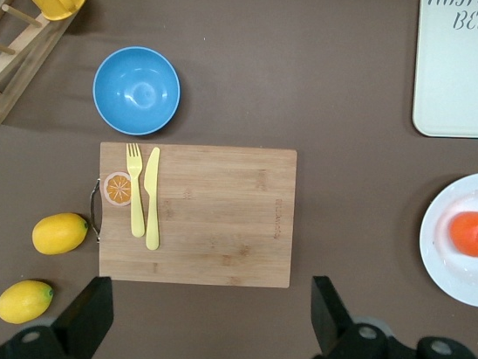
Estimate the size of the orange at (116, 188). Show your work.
Physical size: about 5.6 cm
Opposite edges: (116, 172), (116, 205)
Apparent size = 205 - 172 = 33 px
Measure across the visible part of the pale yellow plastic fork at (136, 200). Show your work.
Physical size: about 15.9 cm
Opposite edges: (133, 143), (139, 237)
Apparent size = sqrt((139 - 133)^2 + (237 - 143)^2) = 94 px
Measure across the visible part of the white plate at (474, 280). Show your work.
Physical size: about 21.8 cm
Opposite edges: (464, 177), (464, 302)
Apparent size = 302 - 177 = 125 px
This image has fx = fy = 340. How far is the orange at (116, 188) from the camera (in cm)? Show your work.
Distance = focal length * physical size / apparent size = 340 * 5.6 / 33 = 57.7 cm
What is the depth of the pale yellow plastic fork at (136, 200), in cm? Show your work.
Distance = focal length * physical size / apparent size = 340 * 15.9 / 94 = 57.5 cm
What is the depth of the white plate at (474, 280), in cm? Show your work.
Distance = focal length * physical size / apparent size = 340 * 21.8 / 125 = 59.3 cm
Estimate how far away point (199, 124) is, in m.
0.573
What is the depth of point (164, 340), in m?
0.595
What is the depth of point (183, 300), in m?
0.591
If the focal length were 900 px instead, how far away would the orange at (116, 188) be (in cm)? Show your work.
Distance = focal length * physical size / apparent size = 900 * 5.6 / 33 = 152.7 cm
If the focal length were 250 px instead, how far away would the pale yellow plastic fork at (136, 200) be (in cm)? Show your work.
Distance = focal length * physical size / apparent size = 250 * 15.9 / 94 = 42.3 cm
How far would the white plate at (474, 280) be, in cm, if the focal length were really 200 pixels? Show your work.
Distance = focal length * physical size / apparent size = 200 * 21.8 / 125 = 34.9 cm
